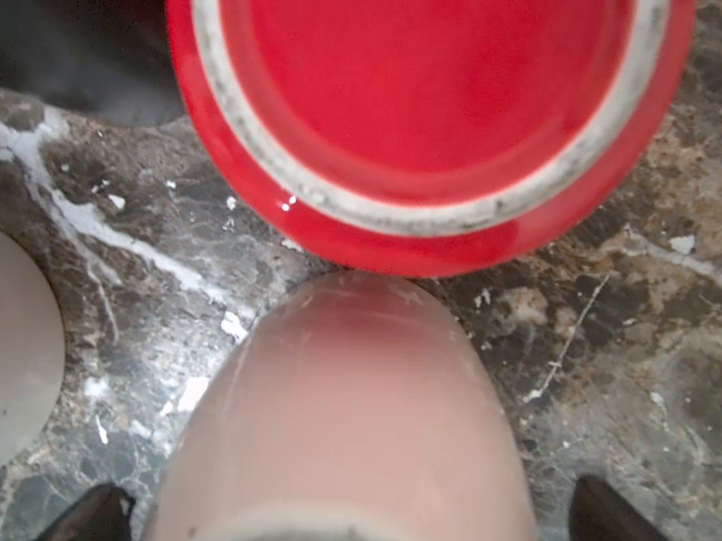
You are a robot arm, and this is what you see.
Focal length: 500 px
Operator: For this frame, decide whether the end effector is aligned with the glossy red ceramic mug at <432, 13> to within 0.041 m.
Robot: No
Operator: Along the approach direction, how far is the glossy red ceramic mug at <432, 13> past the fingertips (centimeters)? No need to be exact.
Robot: 2
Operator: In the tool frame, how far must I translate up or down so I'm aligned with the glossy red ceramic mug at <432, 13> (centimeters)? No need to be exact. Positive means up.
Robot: 8
